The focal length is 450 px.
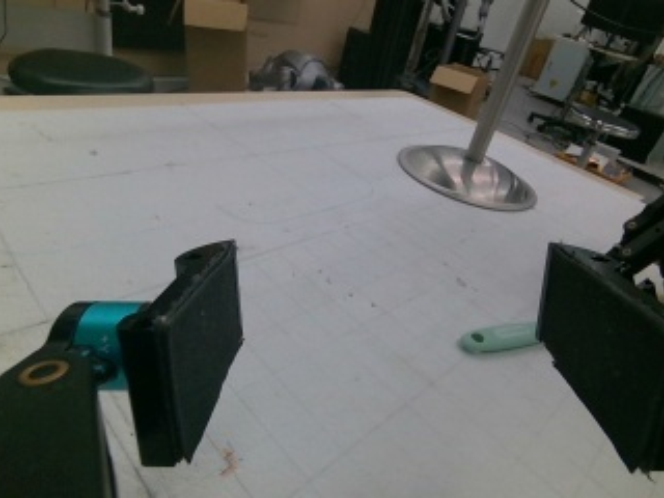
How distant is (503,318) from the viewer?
0.272 meters

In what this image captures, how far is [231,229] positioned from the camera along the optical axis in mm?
293

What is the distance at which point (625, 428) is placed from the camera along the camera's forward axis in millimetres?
71

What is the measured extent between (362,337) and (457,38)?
416.7cm

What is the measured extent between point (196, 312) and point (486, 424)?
169mm

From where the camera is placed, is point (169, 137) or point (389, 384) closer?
point (389, 384)

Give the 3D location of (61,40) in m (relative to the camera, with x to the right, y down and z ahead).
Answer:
(-1.026, -0.791, 1.729)

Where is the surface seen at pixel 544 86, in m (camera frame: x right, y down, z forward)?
(2.048, -1.569, 4.251)

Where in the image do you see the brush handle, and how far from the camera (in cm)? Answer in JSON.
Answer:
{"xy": [499, 337], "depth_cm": 24.6}

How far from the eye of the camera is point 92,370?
0.066 m

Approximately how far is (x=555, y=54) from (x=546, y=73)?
17.4 cm

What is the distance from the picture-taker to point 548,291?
98mm

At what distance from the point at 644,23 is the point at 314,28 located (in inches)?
89.77

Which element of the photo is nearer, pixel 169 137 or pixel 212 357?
pixel 212 357

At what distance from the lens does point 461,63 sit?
3918mm

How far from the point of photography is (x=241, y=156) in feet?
1.283

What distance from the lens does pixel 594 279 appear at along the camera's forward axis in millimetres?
81
